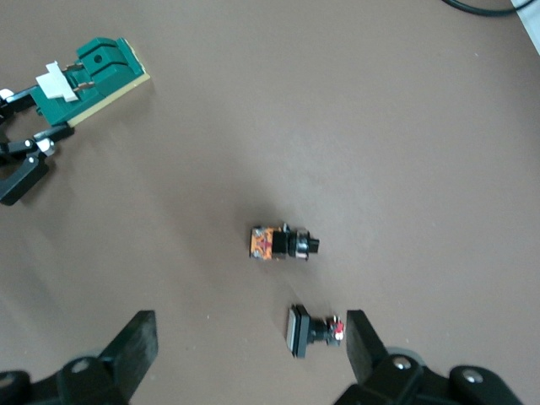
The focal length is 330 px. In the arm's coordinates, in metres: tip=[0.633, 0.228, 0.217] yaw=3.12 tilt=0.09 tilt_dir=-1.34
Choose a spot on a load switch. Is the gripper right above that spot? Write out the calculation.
Load switch: at (89, 76)
Going straight down, the gripper lands at: (265, 252)
Error right in the image: about -0.189 m
Error up in the image: about 0.195 m
Image right, in the arm's axes = (cos(yaw), sin(yaw)) = (cos(3.12), sin(3.12)) = (-1.000, 0.022)
Image up, in the arm's axes = (-sin(yaw), cos(yaw)) = (-0.022, -1.000)
Move = error right * image right + error up * image up = -0.189 * (-1.000, 0.022) + 0.195 * (-0.022, -1.000) = (0.185, -0.199) m
Target = tip + move = (0.633, 0.228) + (0.185, -0.199) = (0.818, 0.029) m
Length of the move = sqrt(0.185^2 + (-0.199)^2) = 0.272 m
Lined up (within 0.02 m)? 0.272 >= 0.02, so no
